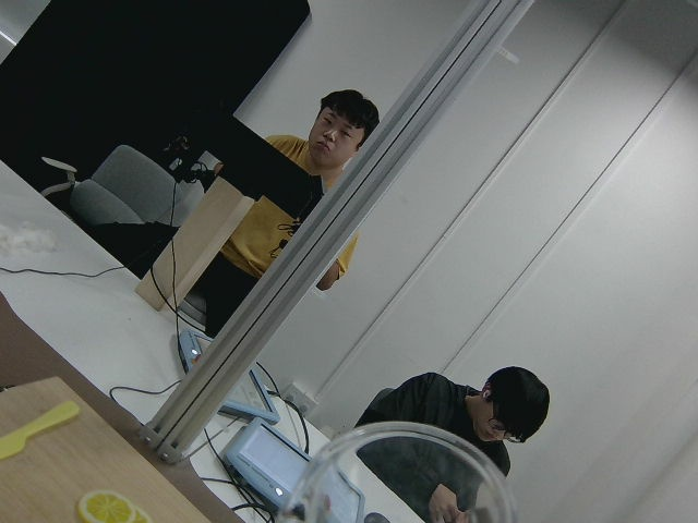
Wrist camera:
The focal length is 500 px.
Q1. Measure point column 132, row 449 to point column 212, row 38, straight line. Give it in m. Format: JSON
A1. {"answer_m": 2.42}

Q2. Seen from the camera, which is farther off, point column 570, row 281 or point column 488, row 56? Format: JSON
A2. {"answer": "point column 570, row 281"}

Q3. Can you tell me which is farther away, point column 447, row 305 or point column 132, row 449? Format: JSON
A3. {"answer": "point column 447, row 305"}

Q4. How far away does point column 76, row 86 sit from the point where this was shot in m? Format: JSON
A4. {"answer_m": 2.64}

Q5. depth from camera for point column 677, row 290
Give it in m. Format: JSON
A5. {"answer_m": 2.43}

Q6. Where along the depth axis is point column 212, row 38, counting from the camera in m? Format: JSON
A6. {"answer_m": 2.58}

